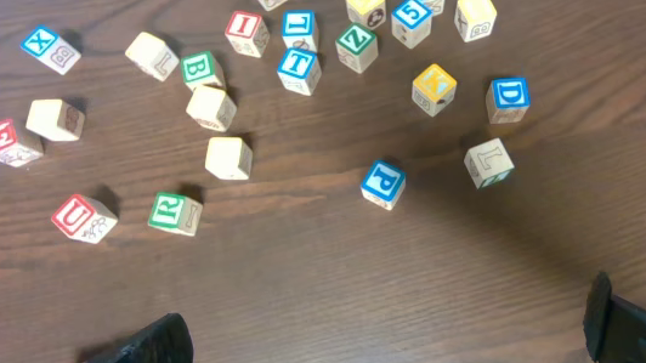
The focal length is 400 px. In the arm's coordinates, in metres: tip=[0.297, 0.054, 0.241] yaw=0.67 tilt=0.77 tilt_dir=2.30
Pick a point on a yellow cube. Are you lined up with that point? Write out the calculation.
Yellow cube: pixel (475, 15)
Where the gripper would land if lowered vertically: (398, 337)
Error right in the picture ≈ 0.078 m
Error up in the picture ≈ 0.298 m
Picture right, in the arm's axes = (cos(yaw), sin(yaw)) = (cos(0.67), sin(0.67)) = (0.784, 0.621)
Picture up, in the arm's axes = (-sin(yaw), cos(yaw)) = (-0.621, 0.784)
Move = error right × picture right + error up × picture up = 0.078 × (0.784, 0.621) + 0.298 × (-0.621, 0.784) = (-0.124, 0.282) m
New position = tip + move = (0.297, 0.054) + (-0.124, 0.282) = (0.173, 0.336) m
Distance to move = √((-0.124)² + 0.282²) = 0.308 m
Lined up (within 0.02 m)? 0.308 ≥ 0.02, so no
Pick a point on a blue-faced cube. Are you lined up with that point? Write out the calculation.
Blue-faced cube: pixel (383, 185)
Where the gripper would land if lowered vertically: (398, 337)
Error right in the picture ≈ -0.012 m
Error up in the picture ≈ 0.122 m
Picture right, in the arm's axes = (cos(yaw), sin(yaw)) = (cos(0.67), sin(0.67)) = (0.784, 0.621)
Picture up, in the arm's axes = (-sin(yaw), cos(yaw)) = (-0.621, 0.784)
Move = error right × picture right + error up × picture up = -0.012 × (0.784, 0.621) + 0.122 × (-0.621, 0.784) = (-0.085, 0.088) m
New position = tip + move = (0.297, 0.054) + (-0.085, 0.088) = (0.212, 0.142) m
Distance to move = √((-0.085)² + 0.088²) = 0.122 m
Lined up (within 0.02 m)? 0.122 ≥ 0.02, so no
